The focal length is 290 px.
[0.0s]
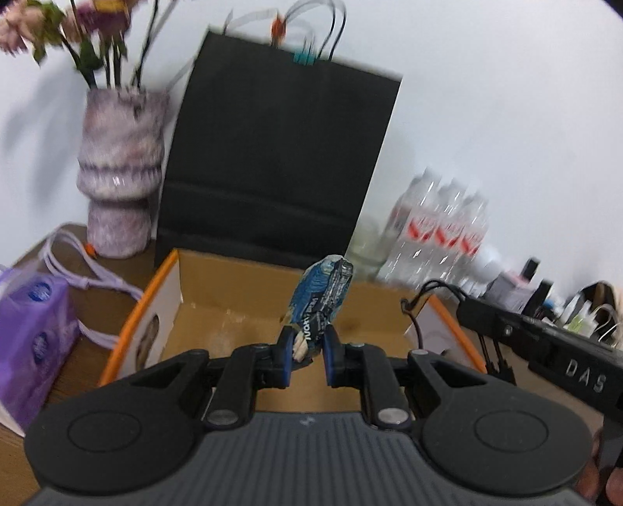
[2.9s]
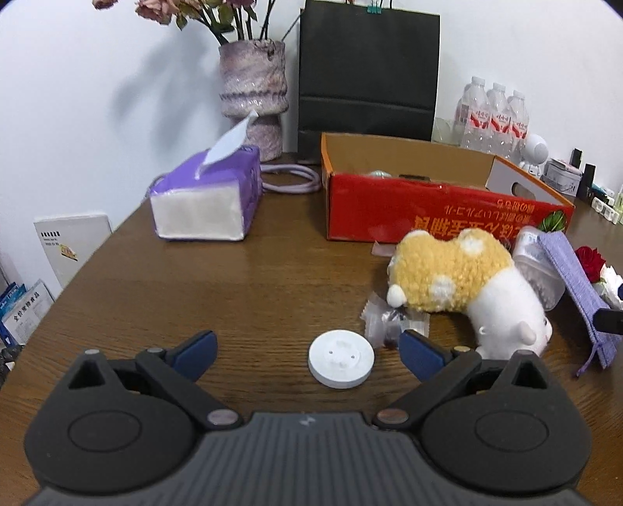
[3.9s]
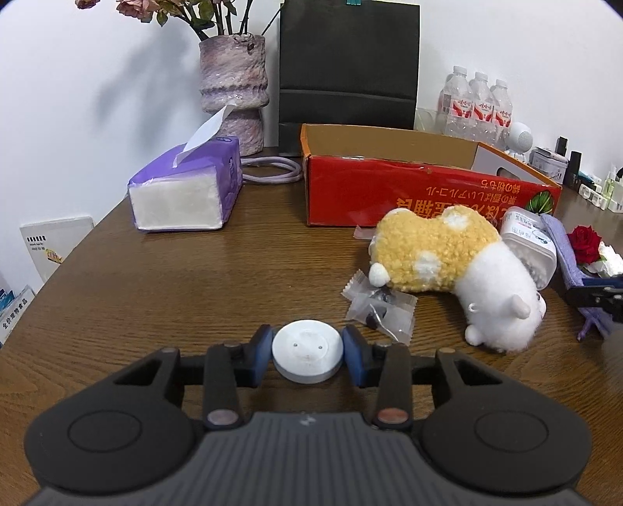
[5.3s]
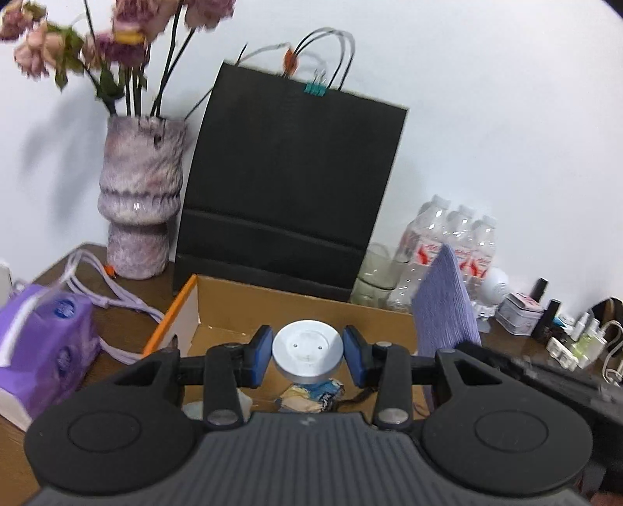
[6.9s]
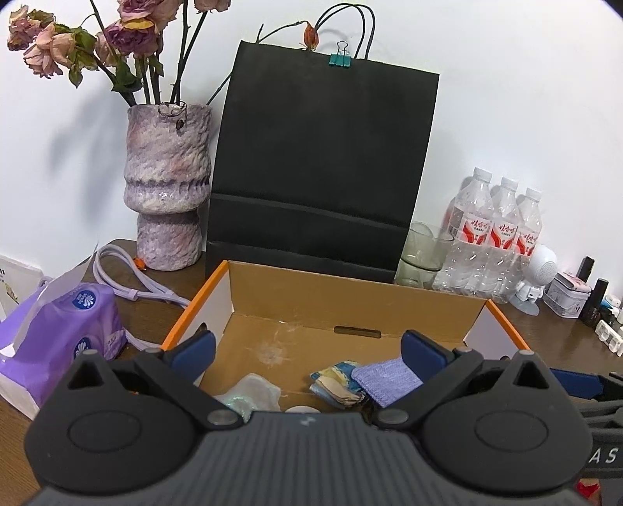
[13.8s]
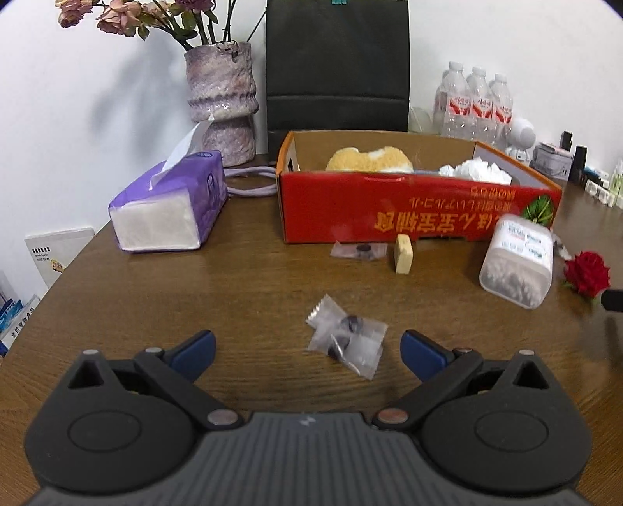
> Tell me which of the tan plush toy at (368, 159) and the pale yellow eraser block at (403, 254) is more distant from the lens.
Farther: the tan plush toy
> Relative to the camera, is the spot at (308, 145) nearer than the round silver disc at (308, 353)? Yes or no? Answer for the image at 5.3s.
no
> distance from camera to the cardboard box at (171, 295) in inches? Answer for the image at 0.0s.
About 11.2 in.
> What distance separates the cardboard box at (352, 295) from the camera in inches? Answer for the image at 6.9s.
Close to 12.8 in.
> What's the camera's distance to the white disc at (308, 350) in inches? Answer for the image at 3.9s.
About 5.6 in.
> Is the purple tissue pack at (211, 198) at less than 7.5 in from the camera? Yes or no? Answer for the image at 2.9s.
no
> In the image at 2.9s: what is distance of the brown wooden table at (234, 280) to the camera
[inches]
I'd say 9.7 in.
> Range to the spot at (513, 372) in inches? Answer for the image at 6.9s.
Depth: 2.7 in.
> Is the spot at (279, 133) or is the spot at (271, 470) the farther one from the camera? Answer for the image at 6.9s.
The spot at (279, 133) is the farther one.
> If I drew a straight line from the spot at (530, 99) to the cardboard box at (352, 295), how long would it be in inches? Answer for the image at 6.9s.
Estimated: 19.5 in.
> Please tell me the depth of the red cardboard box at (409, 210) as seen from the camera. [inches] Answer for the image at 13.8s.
About 10.1 in from the camera.
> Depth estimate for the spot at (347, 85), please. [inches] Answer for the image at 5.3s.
The depth is 16.1 in.
